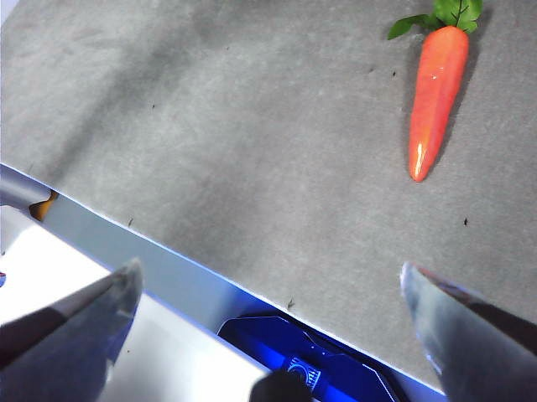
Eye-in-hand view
In tool coordinates, the vertical delta from the gripper's pointing axis to the carrot at pixel column 445, row 52 is 7 cm up.
The carrot at pixel column 445, row 52 lies to the gripper's right.
